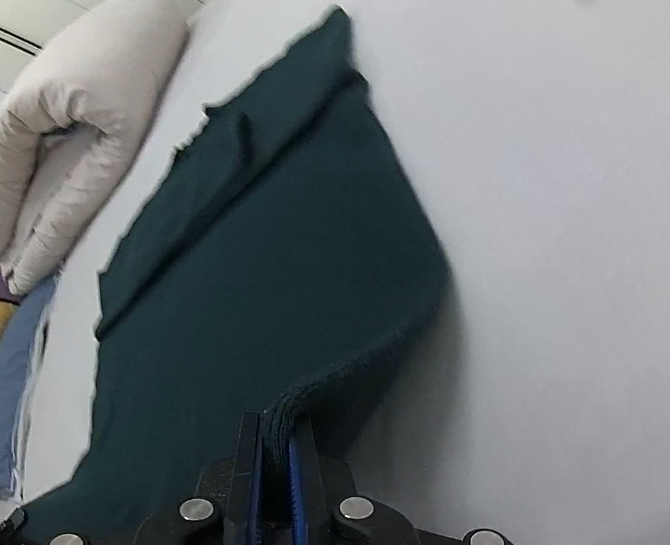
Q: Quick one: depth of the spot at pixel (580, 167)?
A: around 18.0 cm
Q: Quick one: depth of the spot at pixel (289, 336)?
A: around 27.6 cm
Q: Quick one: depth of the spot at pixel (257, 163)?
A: around 40.3 cm
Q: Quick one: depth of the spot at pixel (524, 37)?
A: around 23.3 cm
